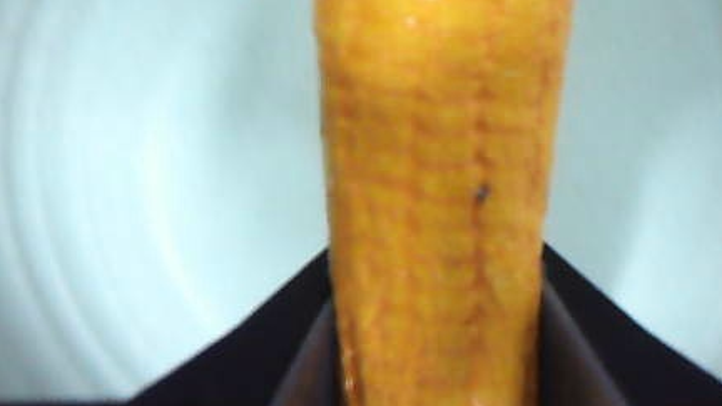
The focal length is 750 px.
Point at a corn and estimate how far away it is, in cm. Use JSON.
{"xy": [443, 182], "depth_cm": 9.1}
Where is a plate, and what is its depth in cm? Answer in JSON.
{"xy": [72, 136], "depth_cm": 15.8}
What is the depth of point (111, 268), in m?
0.17
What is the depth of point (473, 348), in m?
0.10
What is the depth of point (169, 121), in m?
0.16
